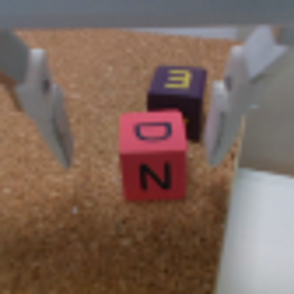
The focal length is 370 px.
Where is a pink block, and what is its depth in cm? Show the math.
Location: (152, 145)
Opposite edges: (154, 113), (154, 197)
Size in the image = 197 - 113 = 84 px
Real size ≈ 4.5 cm
Distance = focal length · real size / size in the image = 370 · 4.5 / 84 = 19.8 cm
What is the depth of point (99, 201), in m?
0.204
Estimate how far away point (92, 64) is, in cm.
32.8
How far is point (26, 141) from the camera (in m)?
0.245
